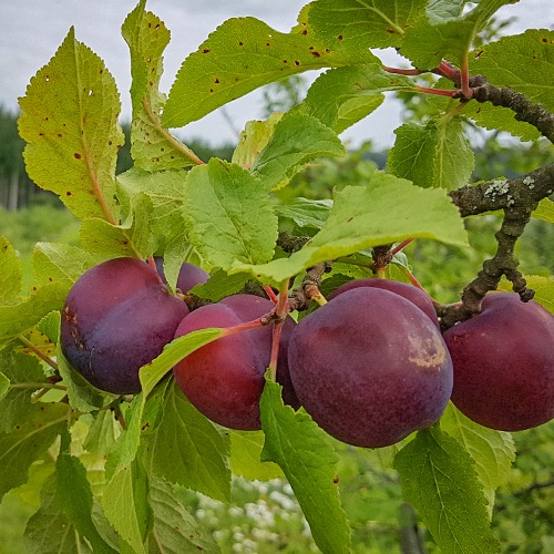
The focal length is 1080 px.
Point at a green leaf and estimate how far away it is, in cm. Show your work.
Location: (370, 225)
Opposite edges: (231, 272), (450, 201)
Size in pixels = √((450 − 231)² + (272 − 201)²) = 230 px
Actual size ≈ 5.8 cm
Depth = focal length × actual size ÷ size in pixels = 1080 × 5.8 ÷ 230 = 27.2 cm
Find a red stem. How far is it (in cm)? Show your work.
Location: (278, 327)
Opposite edges: (272, 380), (285, 279)
Size in pixels = √((285 − 272)² + (380 − 279)²) = 102 px
Actual size ≈ 3.0 cm
Depth = focal length × actual size ÷ size in pixels = 1080 × 3.0 ÷ 102 = 31.8 cm
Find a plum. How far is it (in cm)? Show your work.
Location: (370, 367)
Opposite edges: (297, 325), (443, 409)
Size in pixels = √((443 − 297)² + (409 − 325)²) = 168 px
Actual size ≈ 4.7 cm
Depth = focal length × actual size ÷ size in pixels = 1080 × 4.7 ÷ 168 = 30.2 cm
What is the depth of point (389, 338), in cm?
29.8
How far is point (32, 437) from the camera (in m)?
0.431
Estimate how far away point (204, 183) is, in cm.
31.8
